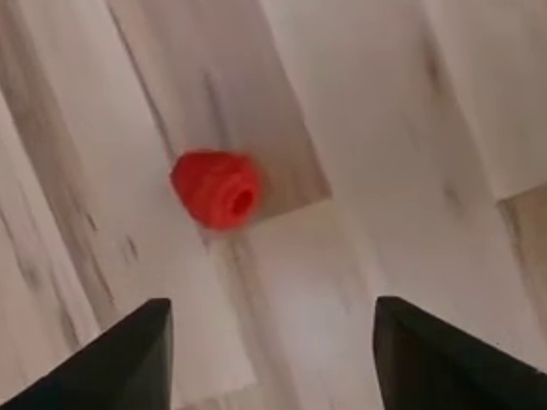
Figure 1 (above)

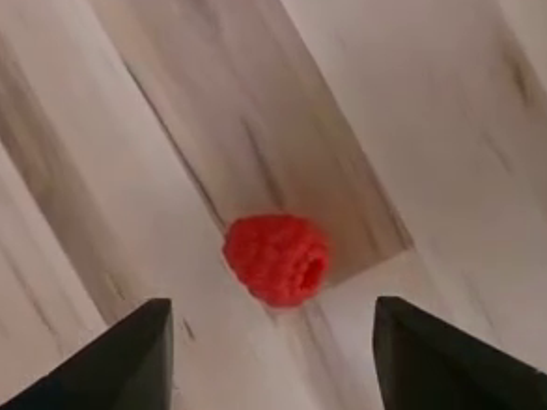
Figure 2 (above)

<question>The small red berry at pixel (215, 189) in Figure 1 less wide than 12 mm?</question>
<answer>no</answer>
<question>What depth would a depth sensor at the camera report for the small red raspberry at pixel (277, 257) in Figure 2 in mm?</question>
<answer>Roughly 145 mm from the viewpoint.</answer>
